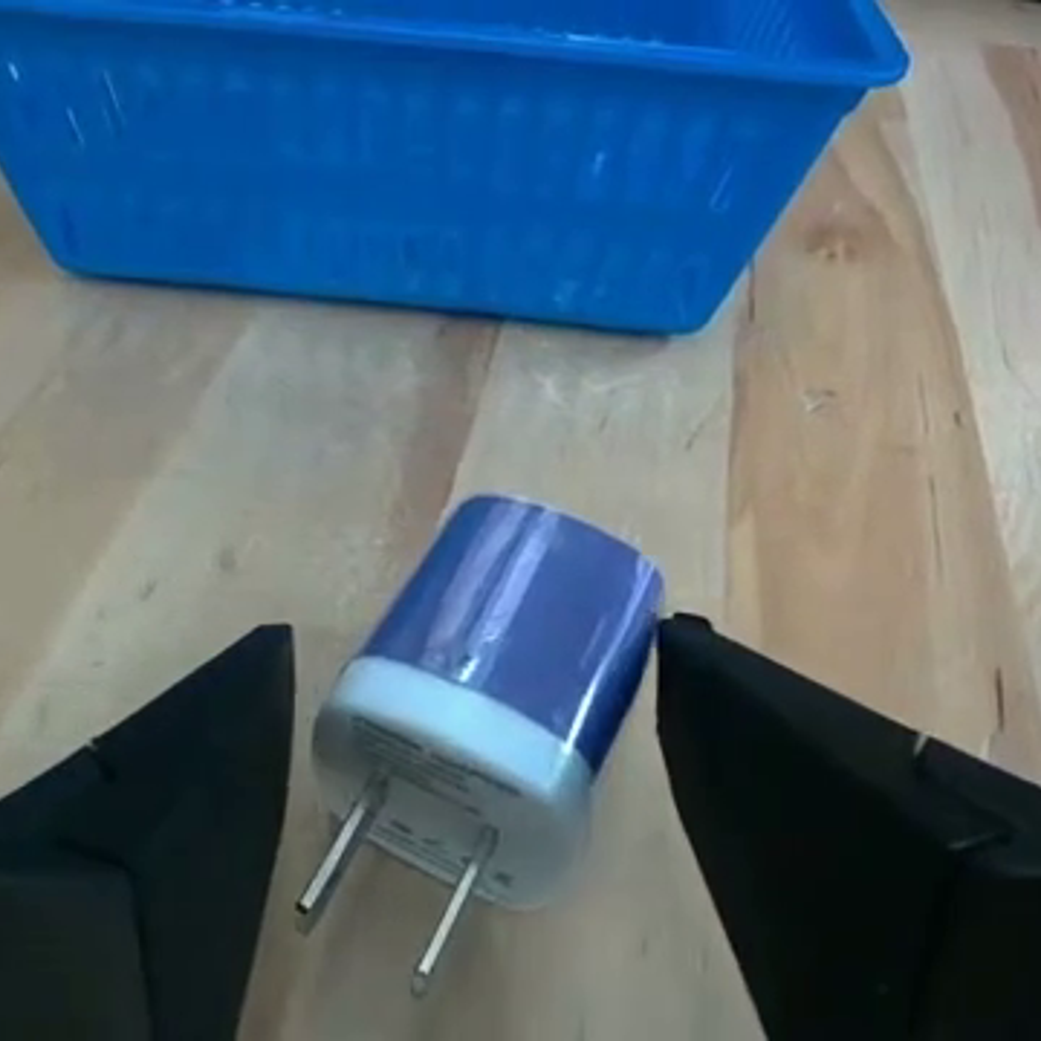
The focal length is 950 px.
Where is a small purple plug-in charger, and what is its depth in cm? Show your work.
Position in the image: (495, 680)
Edges: (343, 671), (590, 804)
Span in pixels = √((590 - 343)² + (804 - 671)²) = 281 px
Real span ≈ 2.8 cm
Depth = focal length × real span / span in pixels = 950 × 2.8 / 281 = 9.5 cm
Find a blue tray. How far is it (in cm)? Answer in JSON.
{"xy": [412, 146], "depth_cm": 14.7}
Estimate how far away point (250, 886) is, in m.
0.086
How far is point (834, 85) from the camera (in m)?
0.132
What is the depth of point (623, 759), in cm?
12.1
